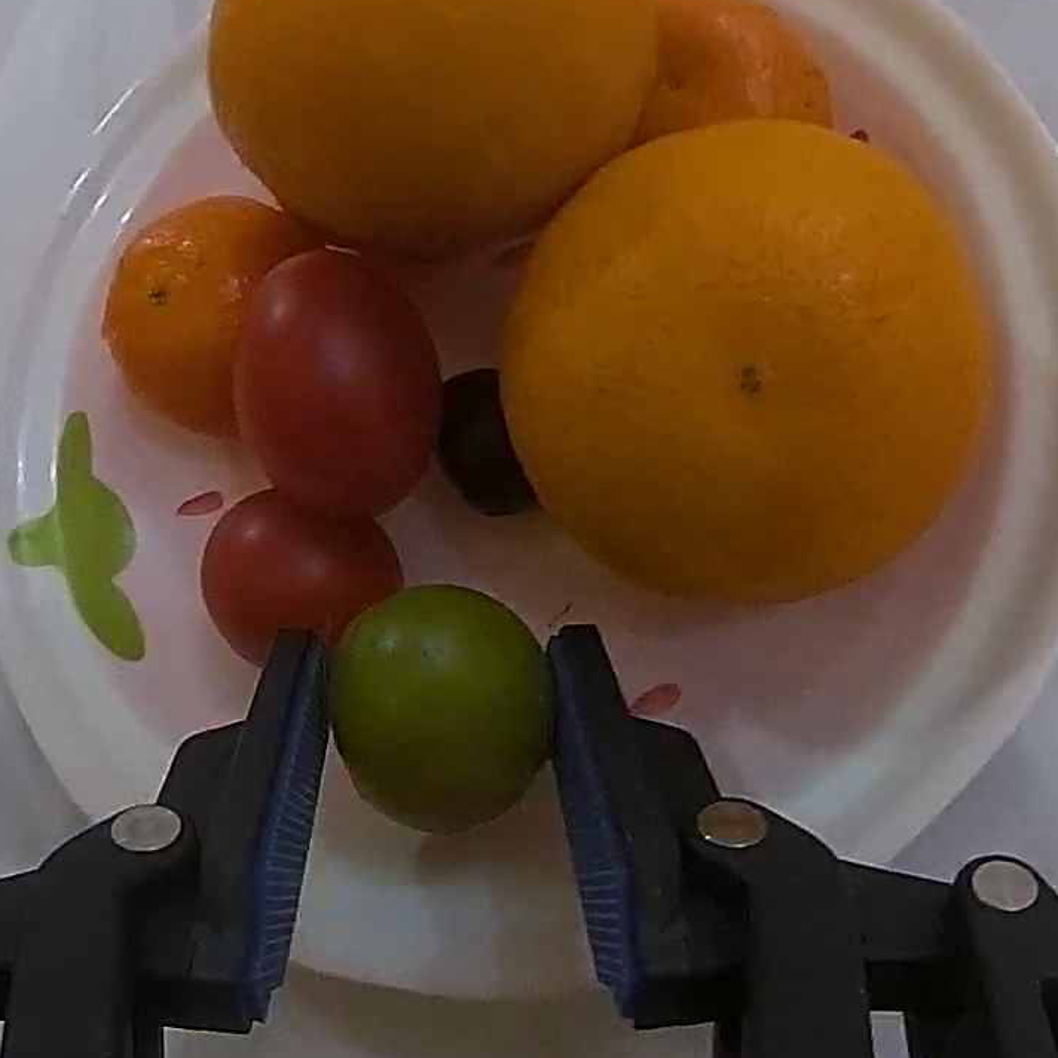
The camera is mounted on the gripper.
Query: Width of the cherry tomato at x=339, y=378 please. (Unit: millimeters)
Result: 30 mm
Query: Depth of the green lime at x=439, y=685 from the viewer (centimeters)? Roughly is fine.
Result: 11 cm
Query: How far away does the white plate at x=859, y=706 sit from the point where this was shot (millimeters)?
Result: 110 mm
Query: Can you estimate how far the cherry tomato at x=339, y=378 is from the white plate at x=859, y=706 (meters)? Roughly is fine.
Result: 0.08 m
